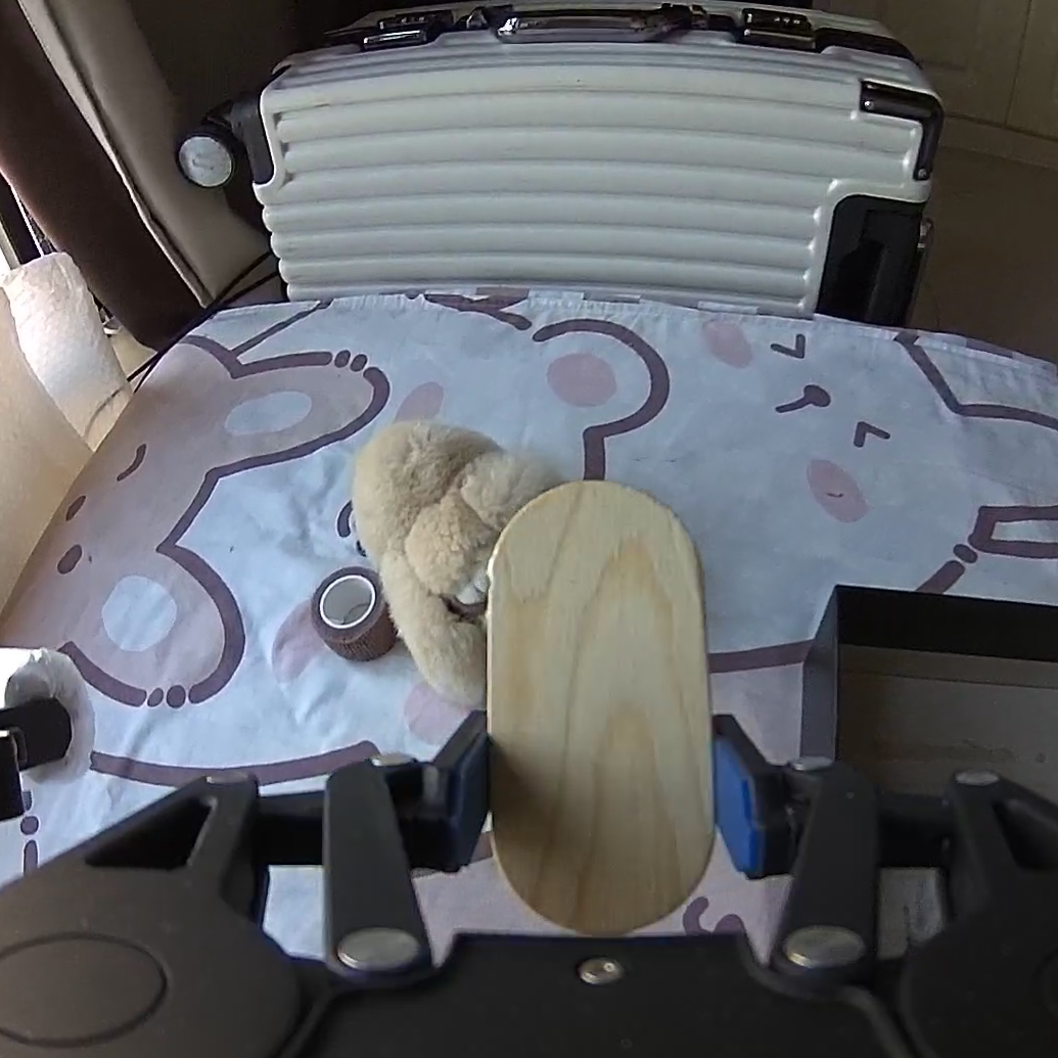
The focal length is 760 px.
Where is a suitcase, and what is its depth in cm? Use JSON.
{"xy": [582, 170], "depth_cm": 45.1}
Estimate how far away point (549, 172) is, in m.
0.46
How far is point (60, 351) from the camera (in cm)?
46.0
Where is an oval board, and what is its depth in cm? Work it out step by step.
Position in the image: (601, 703)
Edge pixels: (486, 711), (710, 704)
Span in the image = sqrt((710 - 486)^2 + (711 - 704)^2) = 224 px
Actual span ≈ 3.7 cm
Depth = focal length * actual span / span in the image = 760 * 3.7 / 224 = 12.6 cm
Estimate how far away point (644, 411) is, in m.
0.46
